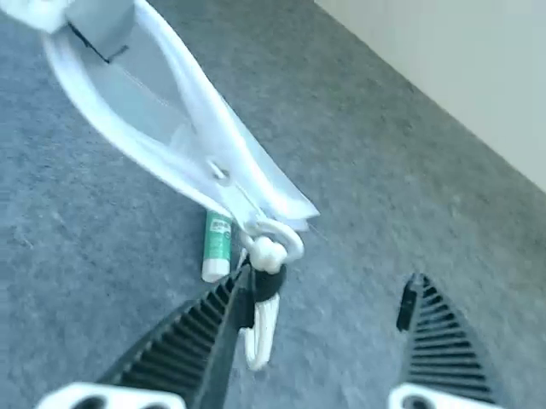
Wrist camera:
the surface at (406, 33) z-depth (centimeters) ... 43.2
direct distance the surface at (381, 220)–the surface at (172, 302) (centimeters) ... 19.0
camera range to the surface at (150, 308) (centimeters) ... 26.6
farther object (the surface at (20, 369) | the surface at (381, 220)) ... surface at (381, 220)
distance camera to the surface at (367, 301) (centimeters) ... 30.3
